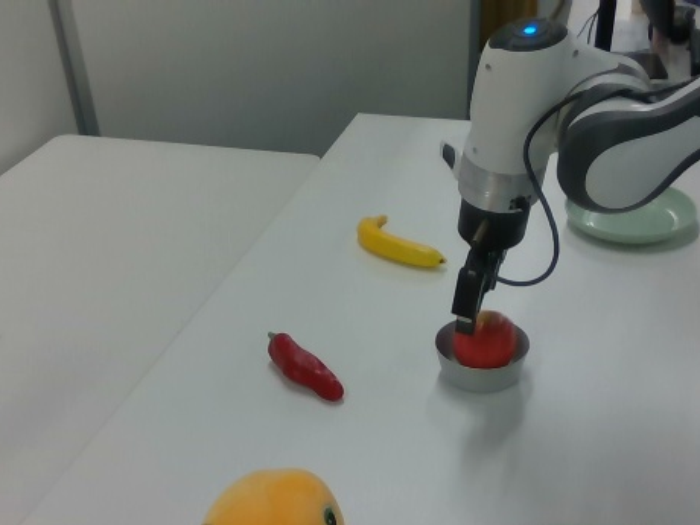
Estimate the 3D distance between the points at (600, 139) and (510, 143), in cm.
11.0
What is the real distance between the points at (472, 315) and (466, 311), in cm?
0.9
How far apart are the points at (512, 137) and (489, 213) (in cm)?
11.5
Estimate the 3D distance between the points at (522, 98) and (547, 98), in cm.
2.5
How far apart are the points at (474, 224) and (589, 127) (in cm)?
19.2
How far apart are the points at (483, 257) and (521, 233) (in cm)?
4.8
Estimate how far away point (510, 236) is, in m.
1.001
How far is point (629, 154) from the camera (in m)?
0.815
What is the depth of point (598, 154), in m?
0.822
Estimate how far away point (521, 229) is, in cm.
100.4
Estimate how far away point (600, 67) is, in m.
0.879
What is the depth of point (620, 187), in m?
0.832
